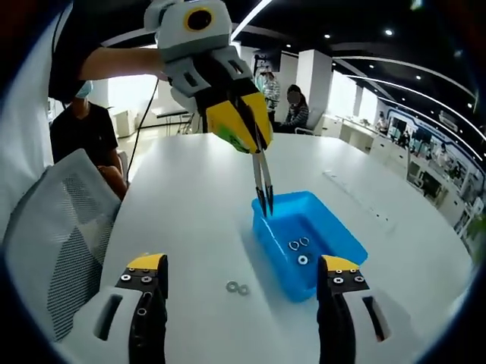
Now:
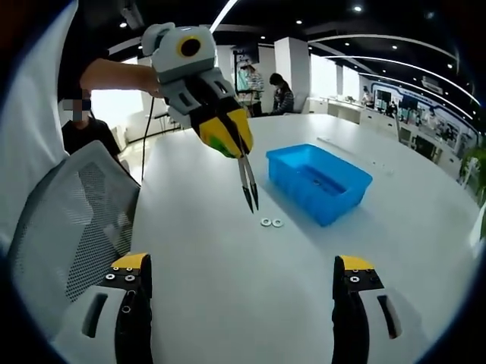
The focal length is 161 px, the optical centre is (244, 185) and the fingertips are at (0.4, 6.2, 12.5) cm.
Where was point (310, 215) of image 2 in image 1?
[283, 288]
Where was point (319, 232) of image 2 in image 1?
[288, 308]
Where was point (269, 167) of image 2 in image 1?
[254, 218]
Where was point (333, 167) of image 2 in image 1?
[328, 227]
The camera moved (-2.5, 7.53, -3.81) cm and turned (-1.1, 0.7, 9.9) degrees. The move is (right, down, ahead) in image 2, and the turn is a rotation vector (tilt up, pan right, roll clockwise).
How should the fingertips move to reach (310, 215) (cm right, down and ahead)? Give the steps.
Match in image 1: (283, 288)
Lens distortion: too large to triangulate
Depth by eye ≈ 21.7 cm
Right of the camera ≈ 9.7 cm
Down from the camera ≈ 4.4 cm
From the fingertips = (right, down, depth) - fingertips = (9.7, 4.4, 21.7) - (0.4, 6.2, 12.5) = (9.3, -1.8, 9.2) cm
Between the fingers? no
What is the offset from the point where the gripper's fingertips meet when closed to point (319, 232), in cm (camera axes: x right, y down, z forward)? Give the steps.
Match in image 1: (288, 308)
Lens distortion: too large to triangulate
Depth by eye ≈ 19.2 cm
Right of the camera ≈ 10.1 cm
Down from the camera ≈ 6.3 cm
From the fingertips = (right, down, depth) - fingertips = (10.1, 6.3, 19.2) - (0.4, 6.2, 12.5) = (9.7, 0.1, 6.7) cm
Between the fingers? no
